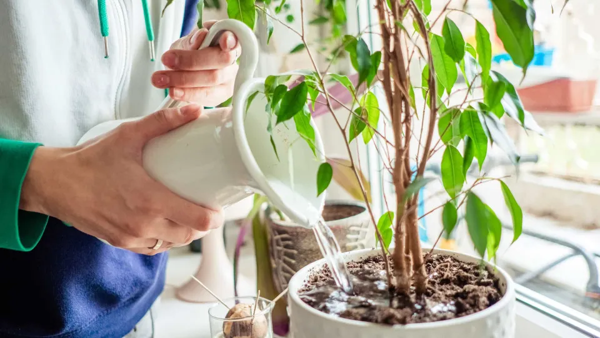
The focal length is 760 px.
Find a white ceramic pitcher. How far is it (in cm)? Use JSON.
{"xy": [234, 145], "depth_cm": 66.8}
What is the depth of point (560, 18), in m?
0.97
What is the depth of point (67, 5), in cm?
90.3
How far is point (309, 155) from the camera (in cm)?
74.1
